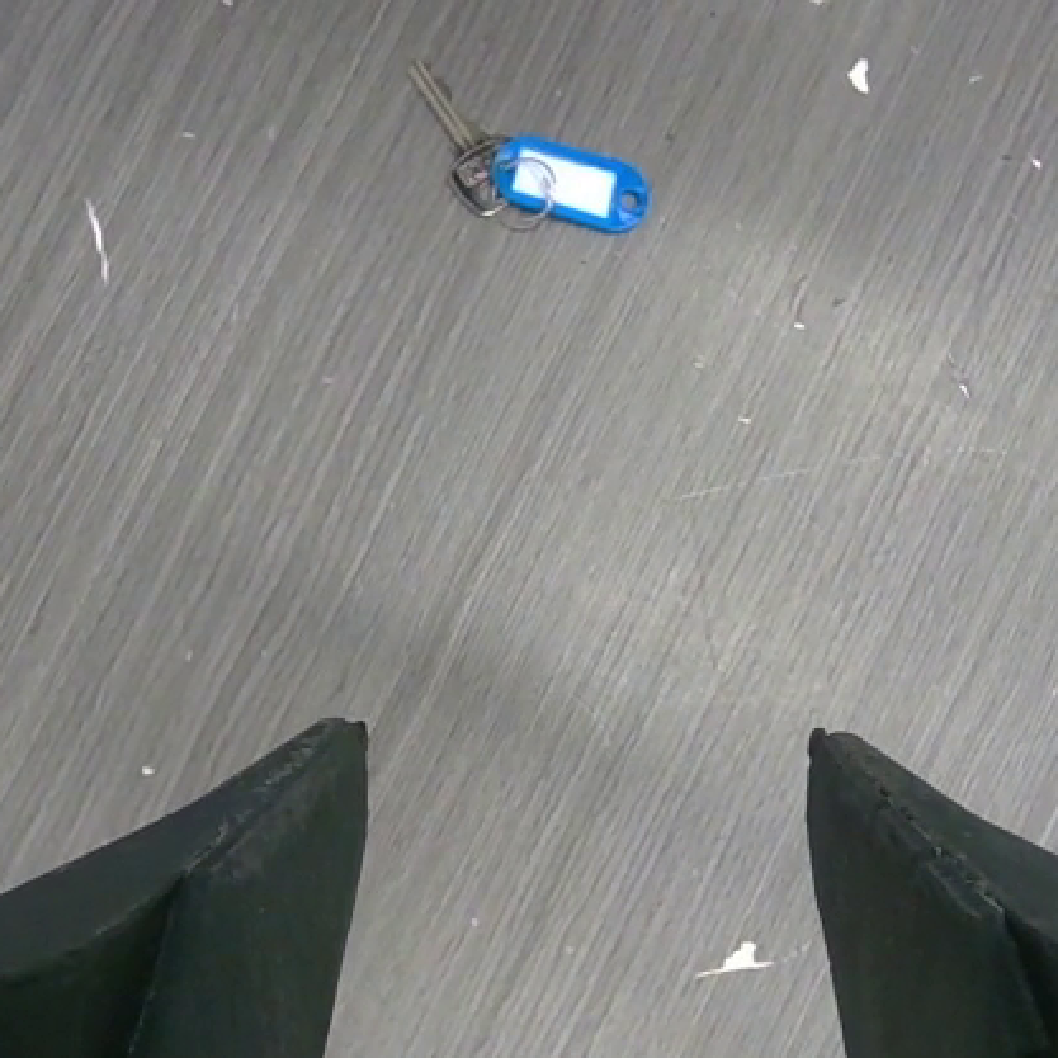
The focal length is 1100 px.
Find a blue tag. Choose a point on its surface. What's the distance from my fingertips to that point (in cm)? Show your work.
Where the fingertips would meet: at (582, 747), depth ≈ 14.9 cm
Blue tag: at (567, 183), depth ≈ 33.3 cm
Ahead = object depth - fingertip depth = 33.3 - 14.9 = 18.4 cm
Right of the fingertips ≈ -0.8 cm
Down from the fingertips ≈ -14.9 cm
Distance = sqrt(ahead^2 + right^2 + down^2) = sqrt(18.4^2 + (-0.8)^2 + (-14.9)^2) = 23.7 cm
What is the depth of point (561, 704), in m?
0.335
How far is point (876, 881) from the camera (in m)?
0.111
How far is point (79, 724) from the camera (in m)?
0.324
